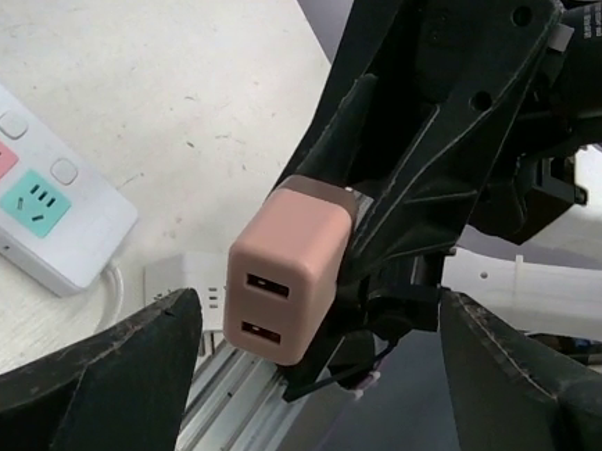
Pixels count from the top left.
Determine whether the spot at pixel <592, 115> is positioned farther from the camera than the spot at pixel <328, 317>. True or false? False.
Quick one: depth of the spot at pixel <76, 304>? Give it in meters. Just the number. 0.397
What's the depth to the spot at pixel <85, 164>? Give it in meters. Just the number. 0.392
